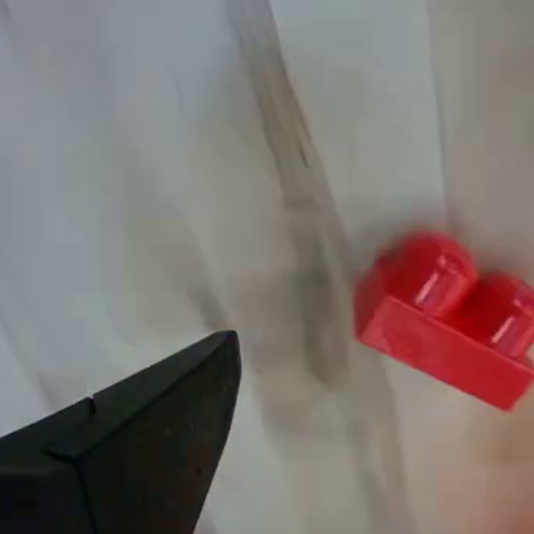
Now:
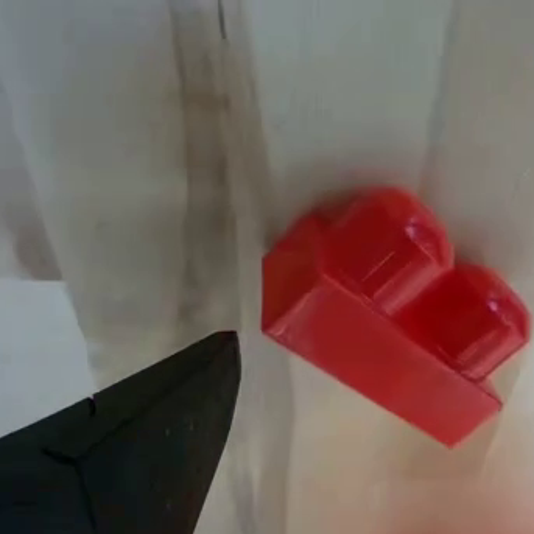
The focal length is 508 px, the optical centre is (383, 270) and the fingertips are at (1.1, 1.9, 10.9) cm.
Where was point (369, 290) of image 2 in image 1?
[421, 303]
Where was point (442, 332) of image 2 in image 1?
[482, 326]
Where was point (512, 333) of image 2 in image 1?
out of view
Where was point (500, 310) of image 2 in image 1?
[522, 305]
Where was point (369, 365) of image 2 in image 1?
[430, 351]
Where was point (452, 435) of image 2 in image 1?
[505, 401]
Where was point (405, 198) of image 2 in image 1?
[436, 237]
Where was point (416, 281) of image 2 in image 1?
[452, 292]
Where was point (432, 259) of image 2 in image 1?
[457, 272]
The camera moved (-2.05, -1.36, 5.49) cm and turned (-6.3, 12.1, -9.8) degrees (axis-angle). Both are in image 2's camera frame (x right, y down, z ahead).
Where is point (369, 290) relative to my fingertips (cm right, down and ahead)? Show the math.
Same point in image 1: (421, 303)
Lens distortion: small
With the camera's turn undone = (421, 303) rotated by (6.3, -12.1, 9.8) degrees = (312, 244)
Parallax in x = 312 - 369 = -57 px
Pixels from centre = 312 - 383 = -71 px
Depth = (focal length * move right - pixels from centre * move ahead) / parallax = (508 * (-2.05) - (-71) * 5.49) / (-57) = (-1041.4 - (-389.79)) / (-57) = -651.61 / (-57) = 11.4 cm
Right of the camera = (x - centre x) * depth / focal length = (369 - 383) * 11.4 / 508 = -0.3 cm
Down from the camera = (y - centre y) * depth / focal length = (290 - 270) * 11.4 / 508 = 0.4 cm
Offset = (right, down, depth) - fingertips = (-0.3, 0.4, 11.4) - (1.1, 1.9, 10.9) = (-1.4, -1.5, 0.5) cm
Between the fingers? maybe
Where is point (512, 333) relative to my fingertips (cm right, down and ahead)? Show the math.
Same point in image 1: out of view, so can't triangulate
Depth ≈ 11.8 cm
Right of the camera = (x - centre x) * depth / focal length = (512 - 383) * 11.8 / 508 = 3.0 cm
Down from the camera = (y - centre y) * depth / focal length = (333 - 270) * 11.8 / 508 = 1.5 cm
Offset = (right, down, depth) - fingertips = (3.0, 1.5, 11.8) - (1.1, 1.9, 10.9) = (1.9, -0.4, 0.9) cm
Between the fingers? maybe
